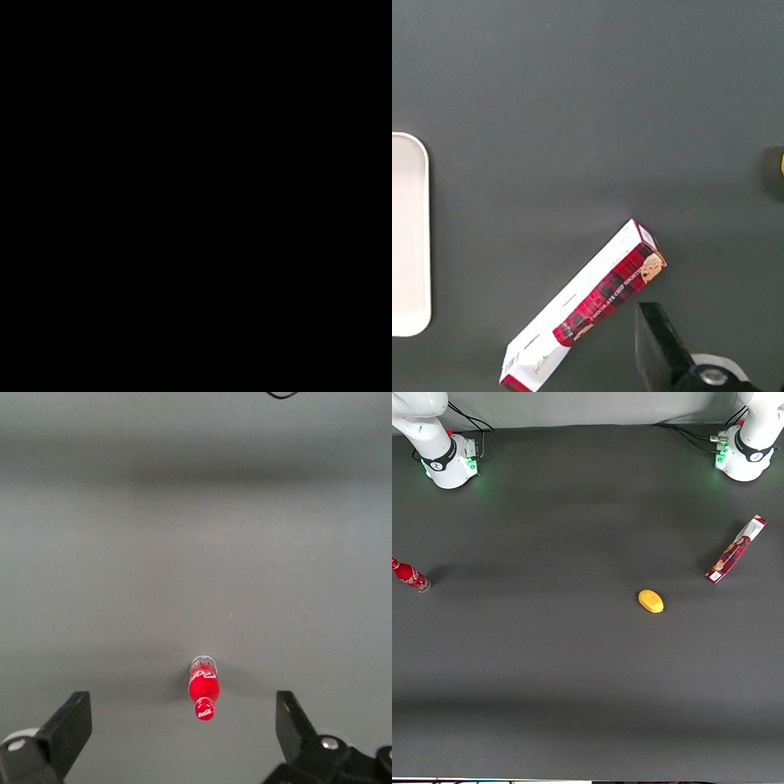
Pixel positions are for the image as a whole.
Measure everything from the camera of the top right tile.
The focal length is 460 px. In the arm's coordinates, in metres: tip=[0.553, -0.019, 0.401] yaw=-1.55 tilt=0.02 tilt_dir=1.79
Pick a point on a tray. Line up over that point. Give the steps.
Tray: at (404, 223)
Going straight down, the gripper lands at: (526, 146)
Offset right in the picture ≈ -0.149 m
Offset up in the picture ≈ -0.094 m
Picture right, in the arm's axes = (cos(yaw), sin(yaw)) = (cos(-1.55), sin(-1.55)) = (0.021, -1.000)
Picture up, in the arm's axes = (-sin(yaw), cos(yaw)) = (1.000, 0.021)
Move = offset right · picture right + offset up · picture up = -0.149 · (0.021, -1.000) + (-0.094) · (1.000, 0.021) = (-0.097, 0.147) m
Target = tip + move = (0.553, -0.019) + (-0.097, 0.147) = (0.456, 0.128) m
Length of the move = √((-0.097)² + 0.147²) = 0.176 m
Already lined up (within 0.02 m)? 0.176 ≥ 0.02, so no
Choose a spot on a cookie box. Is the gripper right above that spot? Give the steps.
Cookie box: at (587, 310)
Going straight down, the gripper lands at: (526, 146)
Offset right in the picture ≈ 0.067 m
Offset up in the picture ≈ -0.173 m
Picture right, in the arm's axes = (cos(yaw), sin(yaw)) = (cos(-1.55), sin(-1.55)) = (0.021, -1.000)
Picture up, in the arm's axes = (-sin(yaw), cos(yaw)) = (1.000, 0.021)
Move = offset right · picture right + offset up · picture up = 0.067 · (0.021, -1.000) + (-0.173) · (1.000, 0.021) = (-0.172, -0.071) m
Target = tip + move = (0.553, -0.019) + (-0.172, -0.071) = (0.381, -0.090) m
Length of the move = √((-0.172)² + (-0.071)²) = 0.186 m
Lined up (within 0.02 m)? 0.186 ≥ 0.02, so no
